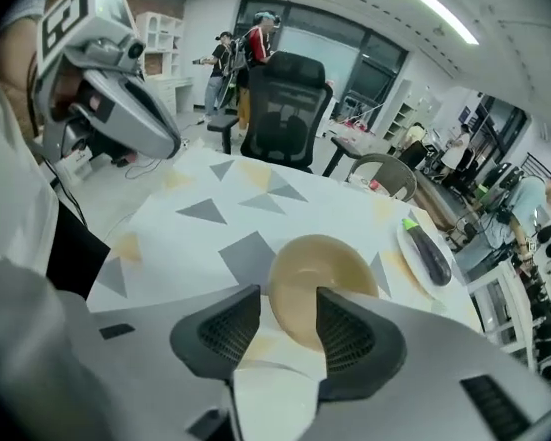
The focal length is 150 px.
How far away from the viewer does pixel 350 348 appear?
6.2 centimetres

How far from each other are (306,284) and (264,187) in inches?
7.29

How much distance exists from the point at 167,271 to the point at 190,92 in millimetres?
3968

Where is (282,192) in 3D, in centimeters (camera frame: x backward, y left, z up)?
(-28.1, -1.3, 5.3)

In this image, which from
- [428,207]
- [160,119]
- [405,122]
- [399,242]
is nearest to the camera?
[160,119]

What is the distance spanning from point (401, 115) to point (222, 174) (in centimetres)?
376.2

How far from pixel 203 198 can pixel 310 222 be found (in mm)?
179

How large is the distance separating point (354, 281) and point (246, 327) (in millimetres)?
126

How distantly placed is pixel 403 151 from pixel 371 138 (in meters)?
0.825

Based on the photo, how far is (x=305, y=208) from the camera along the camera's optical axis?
10.41 inches

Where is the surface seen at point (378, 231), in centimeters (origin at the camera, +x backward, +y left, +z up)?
(-26.2, -20.4, -2.4)

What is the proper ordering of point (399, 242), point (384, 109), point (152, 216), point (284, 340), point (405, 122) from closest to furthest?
point (284, 340) → point (152, 216) → point (399, 242) → point (405, 122) → point (384, 109)

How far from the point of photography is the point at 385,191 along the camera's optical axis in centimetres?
107.8

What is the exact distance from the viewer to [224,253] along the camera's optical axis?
0.609 ft

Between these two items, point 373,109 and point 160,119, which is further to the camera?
point 373,109

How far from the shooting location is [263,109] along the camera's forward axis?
2.576ft

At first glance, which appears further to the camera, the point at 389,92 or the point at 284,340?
the point at 389,92

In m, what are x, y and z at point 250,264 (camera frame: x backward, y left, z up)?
(-0.184, 0.031, -0.054)

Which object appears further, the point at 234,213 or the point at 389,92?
the point at 389,92

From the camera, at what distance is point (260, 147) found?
94.1 cm

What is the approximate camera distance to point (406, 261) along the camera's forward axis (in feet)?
0.734

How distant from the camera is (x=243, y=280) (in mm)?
170

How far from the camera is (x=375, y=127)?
2.630m
